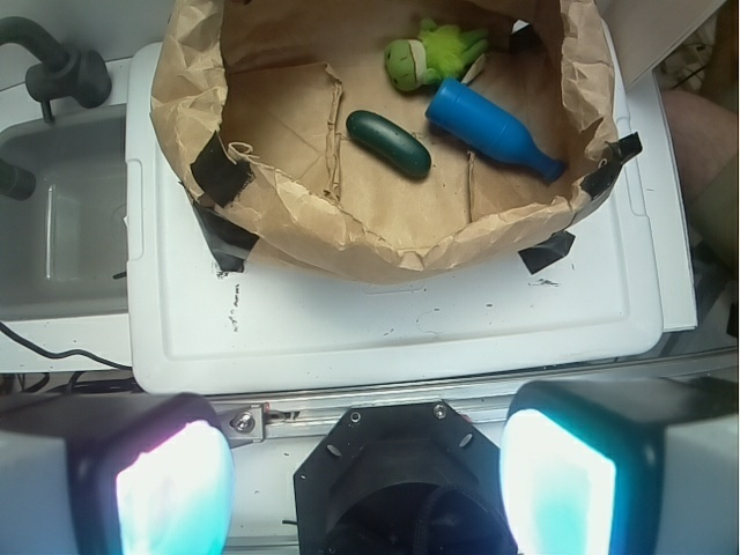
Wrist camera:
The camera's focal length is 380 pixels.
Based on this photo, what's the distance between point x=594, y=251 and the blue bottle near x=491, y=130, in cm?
13.2 centimetres.
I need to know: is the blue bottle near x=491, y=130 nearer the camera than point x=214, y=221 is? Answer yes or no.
No.
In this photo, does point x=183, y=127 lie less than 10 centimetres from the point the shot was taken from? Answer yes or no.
No.
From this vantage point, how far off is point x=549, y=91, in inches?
11.3 inches.
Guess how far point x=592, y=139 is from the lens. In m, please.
0.197 metres.
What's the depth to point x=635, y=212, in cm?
30.2 centimetres.
